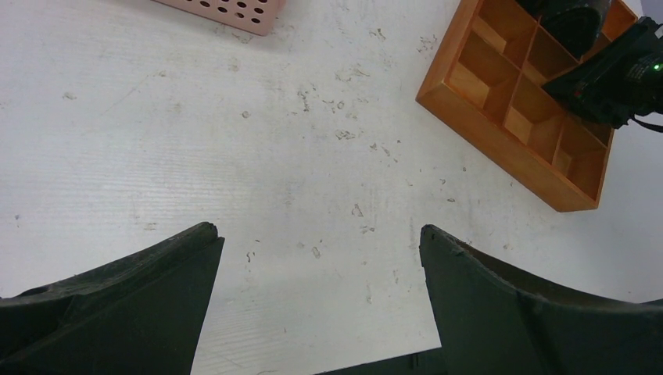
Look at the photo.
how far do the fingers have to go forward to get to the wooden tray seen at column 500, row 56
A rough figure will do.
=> 12 in
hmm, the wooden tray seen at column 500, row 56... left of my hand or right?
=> right
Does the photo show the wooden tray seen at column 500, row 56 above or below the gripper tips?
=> above
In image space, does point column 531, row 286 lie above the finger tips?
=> no
